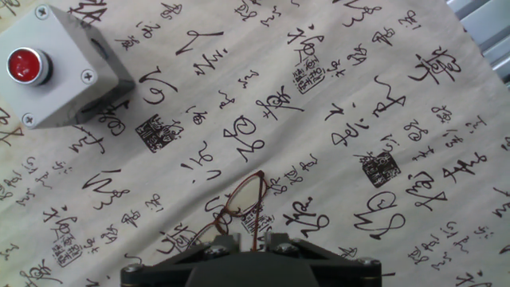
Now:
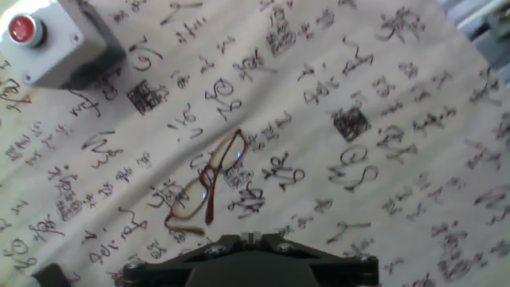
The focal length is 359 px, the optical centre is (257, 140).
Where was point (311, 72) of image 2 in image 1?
[340, 111]
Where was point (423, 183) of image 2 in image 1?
[450, 232]
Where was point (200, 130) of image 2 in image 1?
[218, 171]
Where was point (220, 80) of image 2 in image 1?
[241, 117]
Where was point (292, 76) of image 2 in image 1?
[320, 115]
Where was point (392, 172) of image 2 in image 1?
[420, 219]
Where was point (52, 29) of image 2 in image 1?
[59, 65]
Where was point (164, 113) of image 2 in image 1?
[177, 151]
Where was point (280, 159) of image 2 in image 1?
[303, 204]
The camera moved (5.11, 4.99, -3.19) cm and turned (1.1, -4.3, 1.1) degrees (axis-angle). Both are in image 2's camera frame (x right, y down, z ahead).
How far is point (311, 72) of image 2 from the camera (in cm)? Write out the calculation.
Same point in image 1: (340, 111)
Lens distortion: small
With the camera's turn undone = (340, 111) rotated by (-1.1, 4.3, -1.1) degrees = (368, 116)
Shift in x = 368 - 311 = 57 px
Pixels from centre = 368 - 257 = 111 px
Depth = (focal length × move right - pixels from centre × move ahead) / shift = (359 × 5.11 - 111 × (-3.19)) / 57 = (1834.49 - (-354.09)) / 57 = 2188.58 / 57 = 38.4 cm
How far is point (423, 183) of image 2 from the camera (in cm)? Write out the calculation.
Same point in image 1: (450, 232)
Lens distortion: small
With the camera's turn undone = (450, 232) rotated by (-1.1, 4.3, -1.1) degrees = (489, 240)
Shift in x = 489 - 423 = 66 px
Pixels from centre = 489 - 257 = 232 px
Depth = (focal length × move right - pixels from centre × move ahead) / shift = (359 × 5.11 - 232 × (-3.19)) / 66 = (1834.49 - (-740.08)) / 66 = 2574.57 / 66 = 39.0 cm
